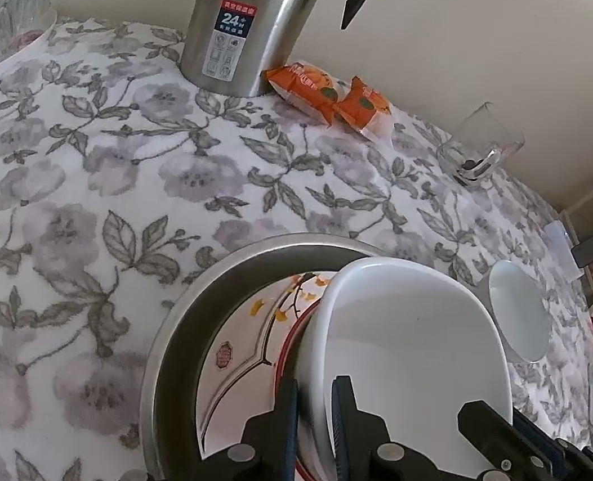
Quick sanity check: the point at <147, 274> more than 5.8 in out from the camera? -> Yes
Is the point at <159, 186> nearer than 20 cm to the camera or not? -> No
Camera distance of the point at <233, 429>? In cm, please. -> That's 16.3 cm.
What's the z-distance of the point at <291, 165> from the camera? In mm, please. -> Maybe 345 mm.
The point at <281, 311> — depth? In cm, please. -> 20.6 cm or so.
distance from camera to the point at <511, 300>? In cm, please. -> Estimated at 33.6 cm.
